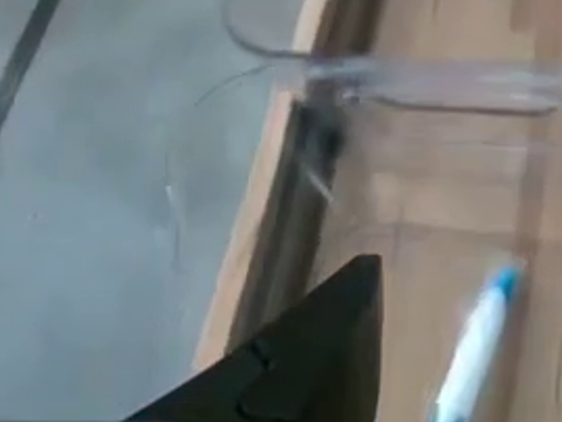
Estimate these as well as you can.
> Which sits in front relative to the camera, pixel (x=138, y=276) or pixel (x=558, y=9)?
pixel (x=558, y=9)
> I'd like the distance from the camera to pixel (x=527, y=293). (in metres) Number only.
0.26
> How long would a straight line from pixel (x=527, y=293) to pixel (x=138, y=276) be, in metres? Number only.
1.32
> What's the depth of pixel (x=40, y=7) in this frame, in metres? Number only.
2.01
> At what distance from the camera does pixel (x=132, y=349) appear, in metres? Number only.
1.46
